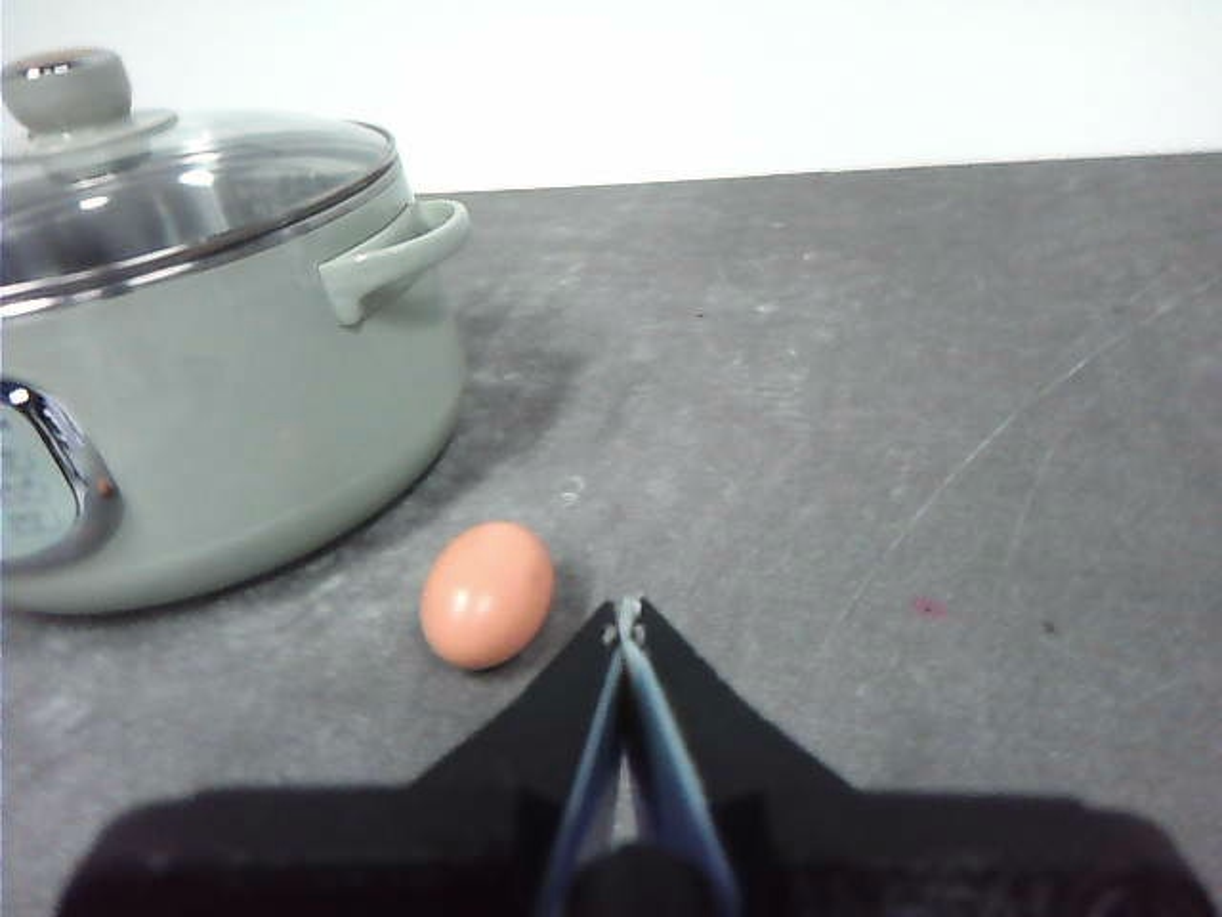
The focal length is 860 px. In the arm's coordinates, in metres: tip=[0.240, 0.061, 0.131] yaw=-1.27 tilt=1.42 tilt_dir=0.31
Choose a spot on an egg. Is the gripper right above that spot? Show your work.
Egg: pixel (487, 595)
Going straight down, the gripper lands: below the picture
Gap right in the picture ≈ -0.053 m
Gap up in the picture ≈ 0.121 m
Picture right, in the arm's axes = (cos(yaw), sin(yaw)) = (cos(-1.27), sin(-1.27)) = (0.296, -0.955)
Picture up, in the arm's axes = (-sin(yaw), cos(yaw)) = (0.955, 0.296)
Move = gap right * picture right + gap up * picture up = -0.053 * (0.296, -0.955) + 0.121 * (0.955, 0.296) = (0.100, 0.086) m
New position = tip + move = (0.240, 0.061) + (0.100, 0.086) = (0.340, 0.147) m
Distance to move = sqrt(0.100^2 + 0.086^2) = 0.132 m
Lined up (within 0.02 m)? 0.132 >= 0.02, so no
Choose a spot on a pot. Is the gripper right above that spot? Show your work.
Pot: pixel (212, 402)
Going straight down, the gripper lands: below the picture
Gap right in the picture ≈ -0.145 m
Gap up in the picture ≈ 0.166 m
Picture right, in the arm's axes = (cos(yaw), sin(yaw)) = (cos(-1.27), sin(-1.27)) = (0.296, -0.955)
Picture up, in the arm's axes = (-sin(yaw), cos(yaw)) = (0.955, 0.296)
Move = gap right * picture right + gap up * picture up = -0.145 * (0.296, -0.955) + 0.166 * (0.955, 0.296) = (0.116, 0.188) m
New position = tip + move = (0.240, 0.061) + (0.116, 0.188) = (0.356, 0.249) m
Distance to move = sqrt(0.116^2 + 0.188^2) = 0.221 m
Lined up (within 0.02 m)? 0.221 >= 0.02, so no
